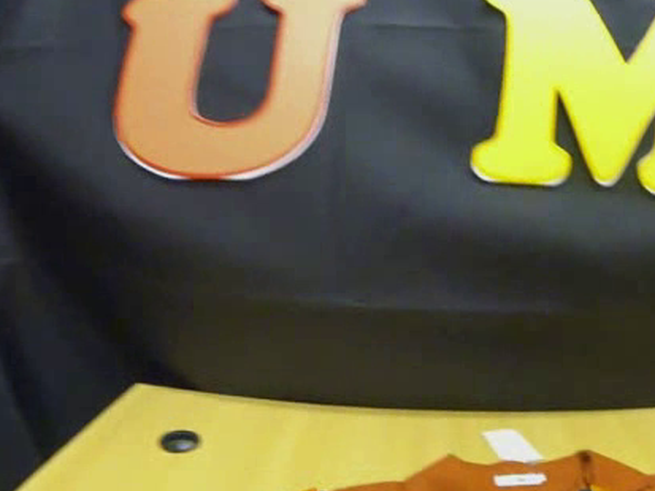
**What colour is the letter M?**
The letter M is yellow.

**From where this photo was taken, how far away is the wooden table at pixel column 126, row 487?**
46.6 centimeters

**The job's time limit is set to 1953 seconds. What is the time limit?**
1953 seconds

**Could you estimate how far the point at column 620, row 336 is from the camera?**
54.0 centimeters

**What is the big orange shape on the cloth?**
A letter U

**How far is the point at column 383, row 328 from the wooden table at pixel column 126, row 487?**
36.9 centimeters

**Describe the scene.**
A light wood-look table stands in front of a black cloth backdrop with large, colourful cut-out letters on it. A rust-orange item, apparently a garment, lies at the bottom edge of the view, and there is a round dark fitting in the tabletop on the left.

